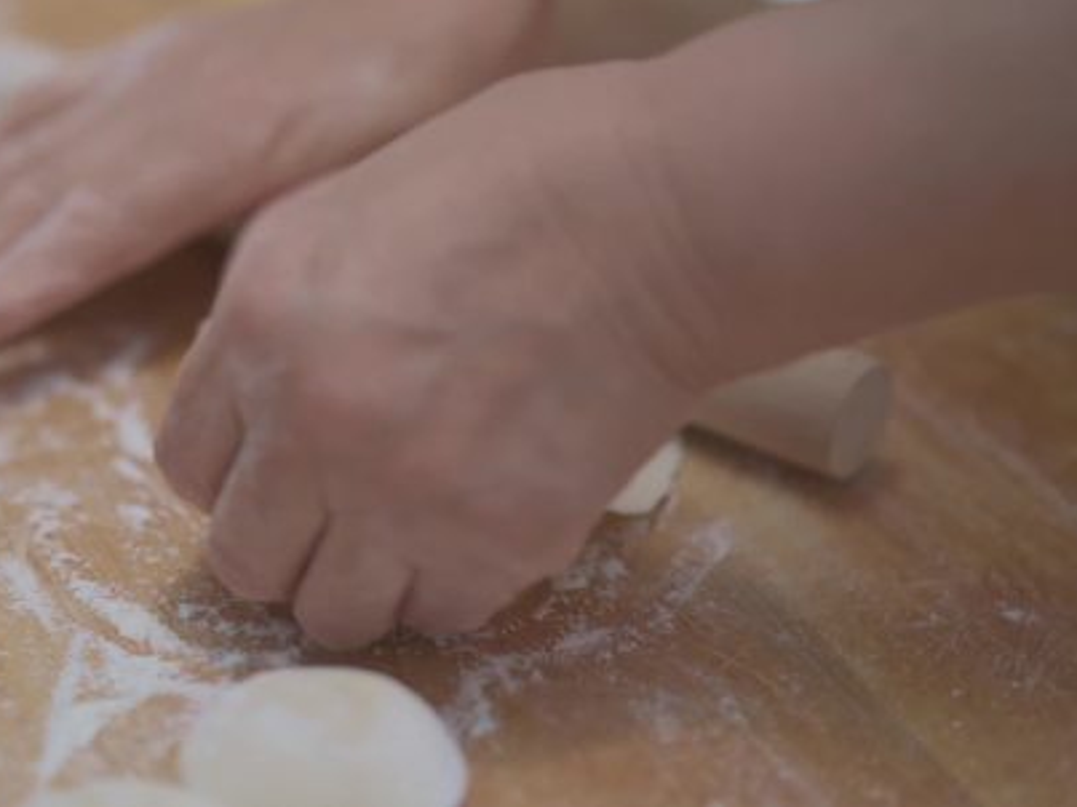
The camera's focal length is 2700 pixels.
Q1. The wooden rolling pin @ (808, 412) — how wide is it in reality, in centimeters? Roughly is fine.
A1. Just about 2cm.

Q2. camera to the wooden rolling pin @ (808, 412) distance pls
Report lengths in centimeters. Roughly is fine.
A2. It's 48cm away.

